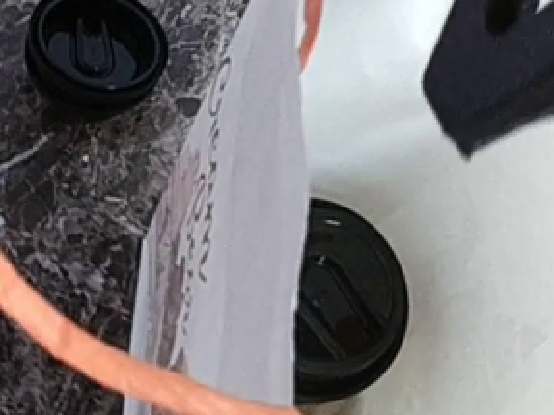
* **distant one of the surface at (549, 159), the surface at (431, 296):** The surface at (431, 296)
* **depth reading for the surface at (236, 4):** 478 millimetres
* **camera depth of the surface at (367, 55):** 224 millimetres
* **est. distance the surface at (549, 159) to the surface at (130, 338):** 240 millimetres
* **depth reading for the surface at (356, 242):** 283 millimetres
